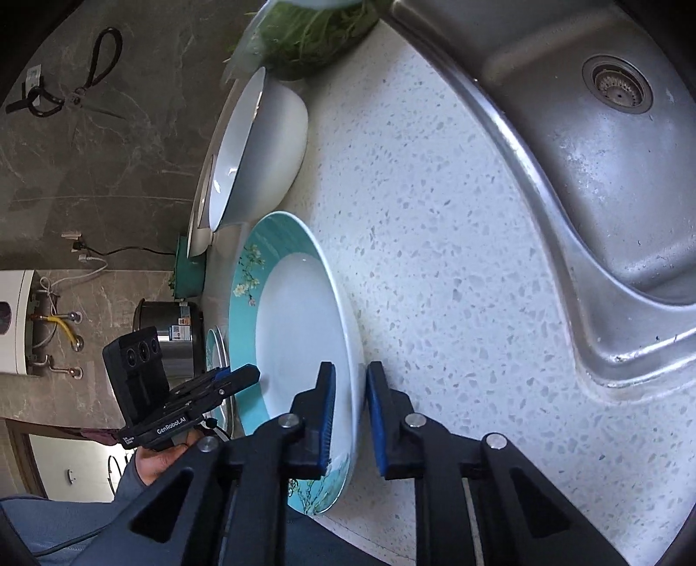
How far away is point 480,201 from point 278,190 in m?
0.149

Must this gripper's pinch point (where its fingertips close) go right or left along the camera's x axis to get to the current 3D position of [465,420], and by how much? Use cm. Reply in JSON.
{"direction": "right", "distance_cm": 4.4}

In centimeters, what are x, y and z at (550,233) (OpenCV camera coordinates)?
(6.4, -2.1, 6.5)

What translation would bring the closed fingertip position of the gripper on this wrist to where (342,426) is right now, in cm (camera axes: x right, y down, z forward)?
(-0.4, 3.2, 0.5)

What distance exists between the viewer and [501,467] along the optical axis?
0.052 metres

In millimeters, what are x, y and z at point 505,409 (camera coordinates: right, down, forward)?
(54, 38, 76)

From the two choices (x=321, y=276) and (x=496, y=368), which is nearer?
(x=496, y=368)

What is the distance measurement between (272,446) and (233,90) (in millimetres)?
462

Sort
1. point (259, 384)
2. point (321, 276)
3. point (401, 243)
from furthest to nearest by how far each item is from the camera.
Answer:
1. point (259, 384)
2. point (321, 276)
3. point (401, 243)

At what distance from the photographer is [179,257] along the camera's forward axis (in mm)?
576

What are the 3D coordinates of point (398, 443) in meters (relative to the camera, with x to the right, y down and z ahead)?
(0.015, 0.042, 0.070)

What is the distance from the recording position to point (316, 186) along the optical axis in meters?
0.177

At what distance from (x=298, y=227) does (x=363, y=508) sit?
17.9 cm

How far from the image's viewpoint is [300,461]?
6.3 centimetres

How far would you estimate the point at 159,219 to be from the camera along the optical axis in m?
0.575

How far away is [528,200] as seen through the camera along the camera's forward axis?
0.229 feet

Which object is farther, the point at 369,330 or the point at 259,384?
the point at 259,384

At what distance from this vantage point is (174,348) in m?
0.574

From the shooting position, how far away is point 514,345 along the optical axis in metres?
0.075

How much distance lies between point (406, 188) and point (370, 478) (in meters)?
0.152

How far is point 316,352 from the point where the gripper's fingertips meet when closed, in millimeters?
36

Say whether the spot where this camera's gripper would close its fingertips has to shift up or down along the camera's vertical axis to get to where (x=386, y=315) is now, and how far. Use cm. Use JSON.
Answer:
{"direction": "up", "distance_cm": 2.9}

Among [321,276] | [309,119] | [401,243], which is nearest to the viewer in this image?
[401,243]

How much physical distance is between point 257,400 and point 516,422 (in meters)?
0.214

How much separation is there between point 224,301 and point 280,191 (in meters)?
0.285

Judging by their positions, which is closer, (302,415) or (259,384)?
(302,415)

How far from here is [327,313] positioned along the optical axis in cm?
15.0
